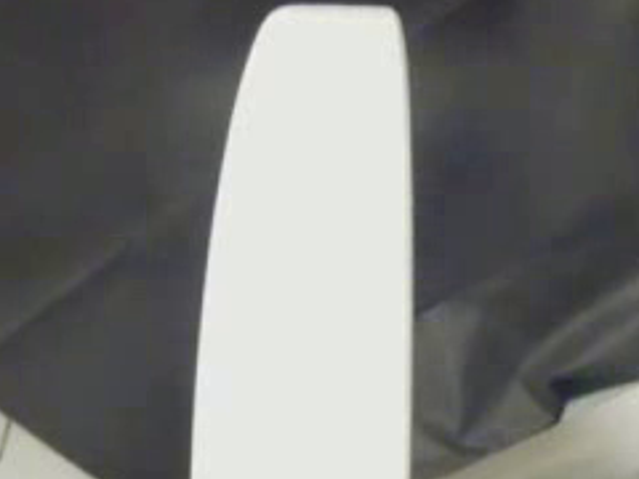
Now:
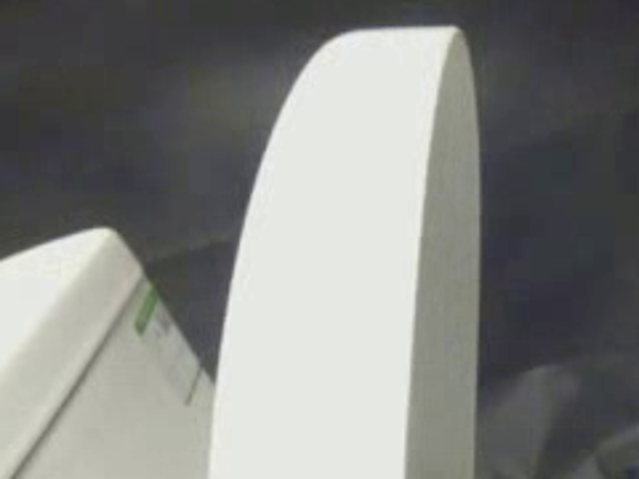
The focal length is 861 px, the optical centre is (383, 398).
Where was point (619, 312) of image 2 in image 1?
[475, 239]
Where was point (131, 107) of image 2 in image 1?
out of view
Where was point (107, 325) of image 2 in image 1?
out of view
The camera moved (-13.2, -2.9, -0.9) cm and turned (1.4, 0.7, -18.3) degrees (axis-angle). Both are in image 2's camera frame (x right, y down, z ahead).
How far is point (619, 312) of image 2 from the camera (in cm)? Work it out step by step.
Match in image 1: (475, 239)
Lens distortion: too large to triangulate
Depth: about 102.9 cm
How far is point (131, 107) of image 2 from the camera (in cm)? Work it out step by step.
Match in image 1: out of view, so can't triangulate
Depth: about 87.5 cm
